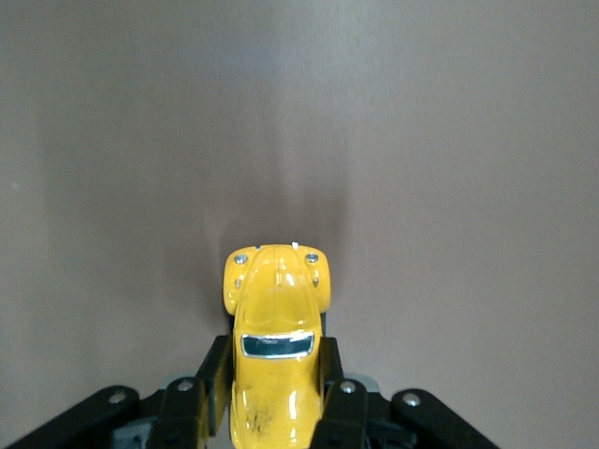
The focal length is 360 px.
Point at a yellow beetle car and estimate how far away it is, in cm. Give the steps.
Position in the image: (275, 284)
Edge pixels: (234, 346), (318, 346)
Span in the image = 318 - 234 = 84 px
Physical span ≈ 3.4 cm
Depth = focal length * physical span / span in the image = 360 * 3.4 / 84 = 14.6 cm
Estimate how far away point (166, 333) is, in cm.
17.3
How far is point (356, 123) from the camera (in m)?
0.170
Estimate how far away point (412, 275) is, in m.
0.179
